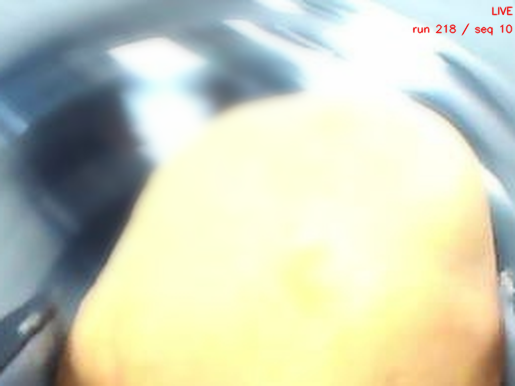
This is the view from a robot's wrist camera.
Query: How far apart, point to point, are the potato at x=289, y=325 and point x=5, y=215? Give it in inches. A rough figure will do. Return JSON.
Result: {"value_in": 11}
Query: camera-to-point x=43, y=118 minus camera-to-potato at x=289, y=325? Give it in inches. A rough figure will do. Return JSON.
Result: {"value_in": 10}
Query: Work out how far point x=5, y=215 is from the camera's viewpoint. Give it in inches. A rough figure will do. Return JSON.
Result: {"value_in": 14}
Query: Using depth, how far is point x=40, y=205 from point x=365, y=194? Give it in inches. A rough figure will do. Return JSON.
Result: {"value_in": 10}
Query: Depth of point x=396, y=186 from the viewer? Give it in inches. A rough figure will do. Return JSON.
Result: {"value_in": 4}
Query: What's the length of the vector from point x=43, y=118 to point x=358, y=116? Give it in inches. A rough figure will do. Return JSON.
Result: {"value_in": 10}
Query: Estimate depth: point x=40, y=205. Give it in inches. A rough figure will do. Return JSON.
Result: {"value_in": 14}
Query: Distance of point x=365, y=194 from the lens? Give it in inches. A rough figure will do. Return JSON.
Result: {"value_in": 4}
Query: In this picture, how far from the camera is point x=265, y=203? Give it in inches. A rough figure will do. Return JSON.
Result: {"value_in": 4}
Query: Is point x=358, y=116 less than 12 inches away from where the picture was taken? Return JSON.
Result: {"value": true}
